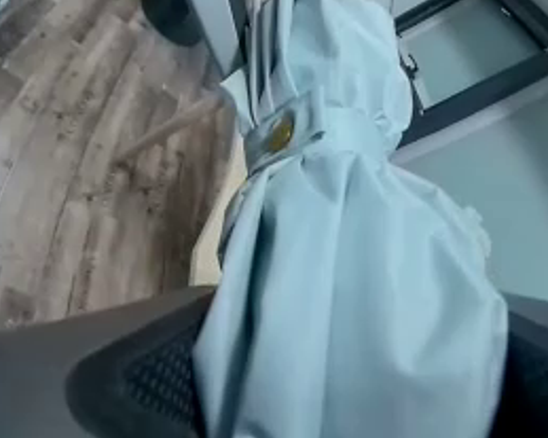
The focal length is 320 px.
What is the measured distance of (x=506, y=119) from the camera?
3.794 ft

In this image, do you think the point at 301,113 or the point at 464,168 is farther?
the point at 464,168

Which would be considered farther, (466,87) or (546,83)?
(466,87)

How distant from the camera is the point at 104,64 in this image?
48.64 inches

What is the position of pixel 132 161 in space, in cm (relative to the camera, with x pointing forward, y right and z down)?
(125.6, -57.2, -20.6)

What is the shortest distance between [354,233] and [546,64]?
1.62m

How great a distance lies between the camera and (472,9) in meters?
1.39

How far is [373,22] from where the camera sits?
108mm

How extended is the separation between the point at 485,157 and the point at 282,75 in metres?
1.47

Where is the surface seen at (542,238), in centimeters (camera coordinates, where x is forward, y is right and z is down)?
(97.6, 102.0, 13.5)

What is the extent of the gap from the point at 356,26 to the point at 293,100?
0.142 ft

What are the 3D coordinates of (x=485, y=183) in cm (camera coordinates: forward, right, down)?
(119.0, 92.0, -12.0)

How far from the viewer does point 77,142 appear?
1.09 meters

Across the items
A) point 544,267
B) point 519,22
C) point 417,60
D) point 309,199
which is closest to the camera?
point 309,199

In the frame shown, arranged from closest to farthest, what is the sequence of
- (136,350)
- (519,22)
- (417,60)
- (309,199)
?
(136,350)
(309,199)
(519,22)
(417,60)

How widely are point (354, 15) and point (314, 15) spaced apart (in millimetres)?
17

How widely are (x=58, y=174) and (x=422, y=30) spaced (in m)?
2.09

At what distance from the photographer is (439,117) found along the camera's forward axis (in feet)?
4.41

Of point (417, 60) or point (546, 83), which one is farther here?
point (417, 60)

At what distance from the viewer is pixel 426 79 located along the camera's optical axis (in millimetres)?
1544

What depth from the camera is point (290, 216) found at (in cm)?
8.4

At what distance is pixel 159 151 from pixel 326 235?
1.42 meters

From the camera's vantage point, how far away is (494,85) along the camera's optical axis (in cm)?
114.2
